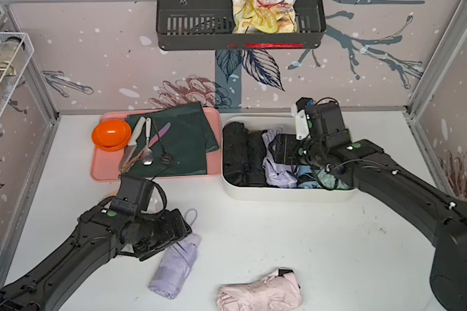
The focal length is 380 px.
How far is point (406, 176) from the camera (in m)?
0.580
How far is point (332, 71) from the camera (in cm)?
119.5
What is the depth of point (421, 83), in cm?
119.8
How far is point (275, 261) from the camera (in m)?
0.916
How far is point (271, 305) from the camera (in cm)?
80.2
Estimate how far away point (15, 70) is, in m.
0.876
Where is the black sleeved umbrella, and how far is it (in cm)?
(235, 134), 104.0 cm
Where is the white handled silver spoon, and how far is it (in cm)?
(147, 156), 111.8 cm
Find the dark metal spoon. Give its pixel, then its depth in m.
(166, 158), 1.094 m
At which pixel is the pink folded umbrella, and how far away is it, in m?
(280, 290), 0.814 m
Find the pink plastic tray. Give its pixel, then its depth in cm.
(118, 115), 122.1 cm
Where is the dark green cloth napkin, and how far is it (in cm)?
(172, 142), 114.7 cm
